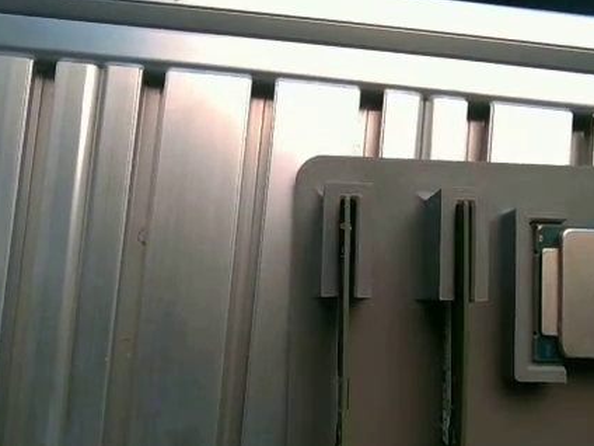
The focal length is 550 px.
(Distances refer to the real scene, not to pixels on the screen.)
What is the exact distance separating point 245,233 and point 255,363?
0.152 ft

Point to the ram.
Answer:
[342, 348]

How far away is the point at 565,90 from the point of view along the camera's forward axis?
0.681ft

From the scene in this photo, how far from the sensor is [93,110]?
20.6 cm

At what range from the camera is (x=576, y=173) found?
0.642 ft

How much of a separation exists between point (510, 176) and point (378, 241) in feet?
0.174

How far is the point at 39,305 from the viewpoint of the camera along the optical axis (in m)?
0.196

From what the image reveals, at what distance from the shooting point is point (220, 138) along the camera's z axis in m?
0.204

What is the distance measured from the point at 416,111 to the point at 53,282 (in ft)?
0.475

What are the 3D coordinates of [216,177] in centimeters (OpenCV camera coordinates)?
(-2.9, -1.6, 20.2)

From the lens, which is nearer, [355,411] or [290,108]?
[355,411]

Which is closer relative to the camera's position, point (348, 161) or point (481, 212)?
point (481, 212)

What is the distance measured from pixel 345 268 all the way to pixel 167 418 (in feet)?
0.279

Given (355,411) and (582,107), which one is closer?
(355,411)

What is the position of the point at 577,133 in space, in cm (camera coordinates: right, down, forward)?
(10.7, -3.4, 20.8)

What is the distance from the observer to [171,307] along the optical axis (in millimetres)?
195

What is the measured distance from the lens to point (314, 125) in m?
0.204

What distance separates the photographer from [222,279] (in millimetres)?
197
